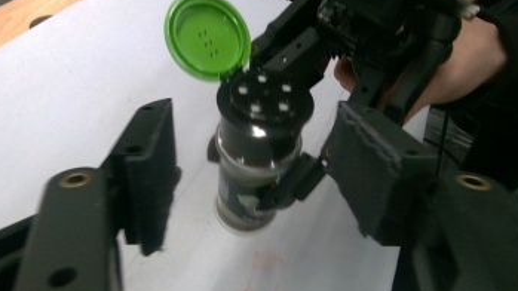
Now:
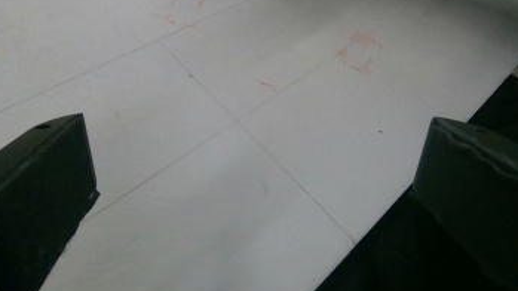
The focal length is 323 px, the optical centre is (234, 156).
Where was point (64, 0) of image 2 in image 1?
out of view
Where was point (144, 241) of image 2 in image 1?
out of view
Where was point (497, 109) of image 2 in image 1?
[404, 290]
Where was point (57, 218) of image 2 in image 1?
on the gripper
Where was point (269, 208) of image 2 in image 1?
out of view
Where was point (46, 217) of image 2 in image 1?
on the gripper
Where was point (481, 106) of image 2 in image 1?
out of view
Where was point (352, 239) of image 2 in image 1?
out of view
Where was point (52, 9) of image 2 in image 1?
out of view
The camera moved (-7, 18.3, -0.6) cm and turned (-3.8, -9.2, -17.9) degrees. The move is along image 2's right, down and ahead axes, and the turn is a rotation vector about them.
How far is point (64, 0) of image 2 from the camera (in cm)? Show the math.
Match in image 1: out of view, so can't triangulate
Estimated depth ~ 25.2 cm
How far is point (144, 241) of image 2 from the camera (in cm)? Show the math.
Match in image 1: out of view, so can't triangulate
Estimated depth ~ 17.3 cm
